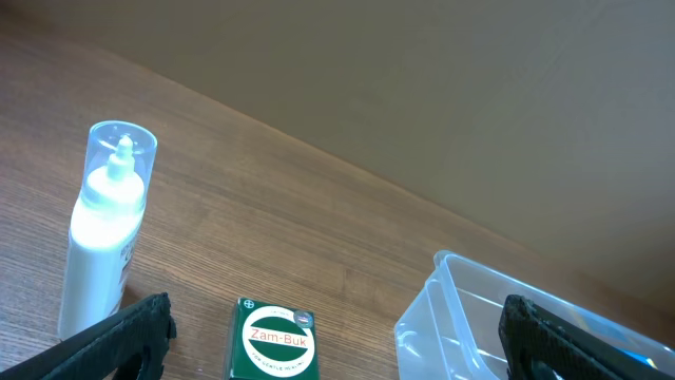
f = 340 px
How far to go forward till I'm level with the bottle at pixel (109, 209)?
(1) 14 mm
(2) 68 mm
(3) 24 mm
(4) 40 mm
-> 2
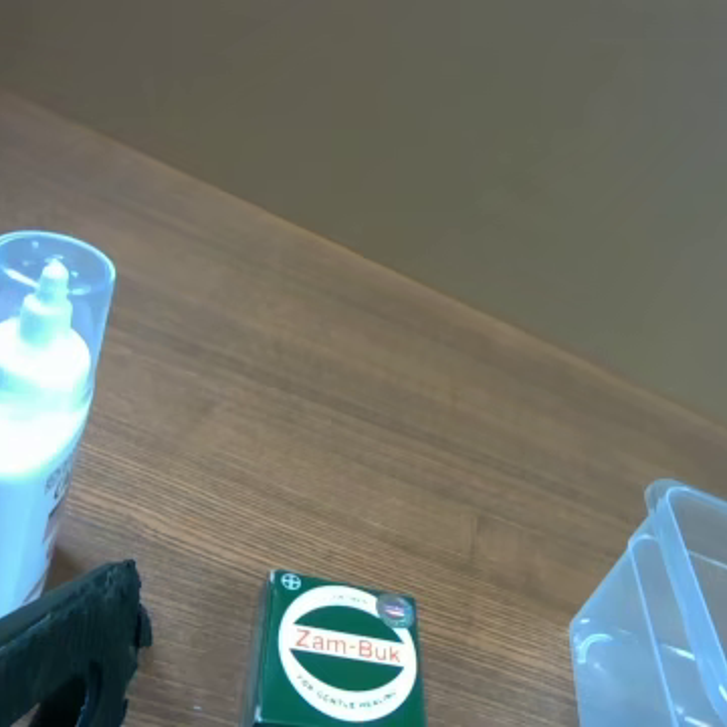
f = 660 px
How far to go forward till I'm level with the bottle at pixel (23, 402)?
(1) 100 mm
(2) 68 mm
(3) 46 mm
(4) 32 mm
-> 2
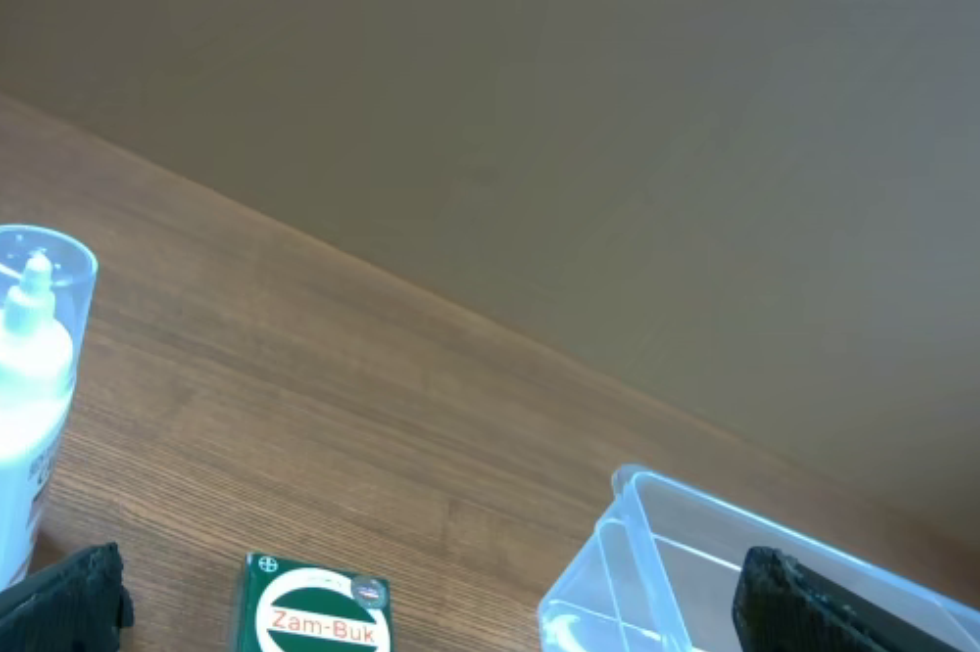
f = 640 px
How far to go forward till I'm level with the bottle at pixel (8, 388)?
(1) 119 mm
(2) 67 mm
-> 2
